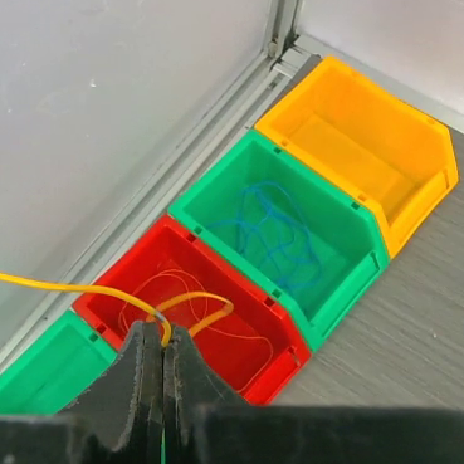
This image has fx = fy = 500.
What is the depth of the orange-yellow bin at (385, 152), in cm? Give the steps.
Actual size: about 18.0 cm
Edges: (302, 81), (434, 207)
Apparent size = sqrt((434 - 302)^2 + (207 - 81)^2) = 182 px
Distance from the camera = focal length * actual size / apparent size = 500 * 18.0 / 182 = 49.5 cm
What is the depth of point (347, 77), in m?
0.491
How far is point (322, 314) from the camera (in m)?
0.441
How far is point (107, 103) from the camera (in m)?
0.433
